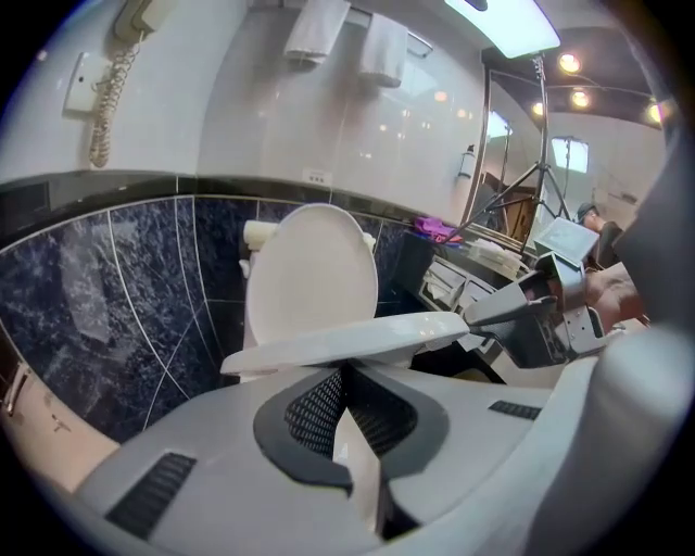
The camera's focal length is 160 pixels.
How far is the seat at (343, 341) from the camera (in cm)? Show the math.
Real size ≈ 2.1 cm
Edges: (341, 325), (346, 359)
Size in the image = sqrt((346 - 341)^2 + (359 - 325)^2) = 34 px
Distance = focal length * real size / size in the image = 160 * 2.1 / 34 = 9.9 cm
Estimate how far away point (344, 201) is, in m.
0.557
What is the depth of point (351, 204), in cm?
56.8
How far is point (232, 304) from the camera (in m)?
0.605
